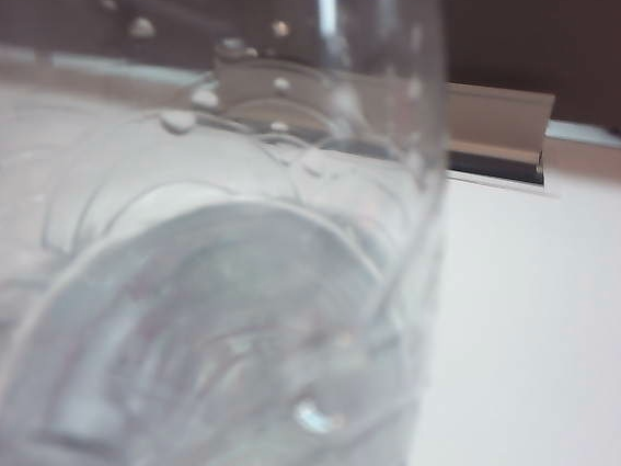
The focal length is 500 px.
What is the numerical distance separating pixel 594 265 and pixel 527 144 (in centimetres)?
21.7

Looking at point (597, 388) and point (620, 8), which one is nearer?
point (597, 388)

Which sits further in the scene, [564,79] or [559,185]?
[564,79]

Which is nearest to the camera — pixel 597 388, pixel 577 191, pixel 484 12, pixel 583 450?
pixel 583 450

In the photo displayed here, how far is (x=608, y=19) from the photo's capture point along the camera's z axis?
46.7 cm

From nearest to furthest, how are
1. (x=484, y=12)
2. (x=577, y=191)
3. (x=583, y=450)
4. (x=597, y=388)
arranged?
(x=583, y=450) → (x=597, y=388) → (x=577, y=191) → (x=484, y=12)

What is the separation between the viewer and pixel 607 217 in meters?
0.385

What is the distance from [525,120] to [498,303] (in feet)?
0.927

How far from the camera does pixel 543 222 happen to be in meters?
0.374

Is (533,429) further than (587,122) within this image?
No

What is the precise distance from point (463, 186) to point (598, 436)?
0.788 feet

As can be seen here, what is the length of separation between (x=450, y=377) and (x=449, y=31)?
15.65 inches

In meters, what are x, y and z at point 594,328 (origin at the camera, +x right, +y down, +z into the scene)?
(0.153, 0.051, 0.272)

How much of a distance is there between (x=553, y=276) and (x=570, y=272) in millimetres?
14

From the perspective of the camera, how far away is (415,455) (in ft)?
0.651

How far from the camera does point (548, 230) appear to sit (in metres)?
0.363

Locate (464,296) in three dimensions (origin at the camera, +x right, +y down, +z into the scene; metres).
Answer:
(0.089, 0.037, 0.289)

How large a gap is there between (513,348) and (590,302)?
0.239 ft

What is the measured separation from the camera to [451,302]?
28.4cm

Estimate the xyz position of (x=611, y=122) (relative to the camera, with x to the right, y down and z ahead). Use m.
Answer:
(0.303, -0.111, 0.508)

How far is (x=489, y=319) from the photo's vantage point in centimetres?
27.3

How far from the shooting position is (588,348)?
25.9cm

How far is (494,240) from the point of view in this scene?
1.134 feet
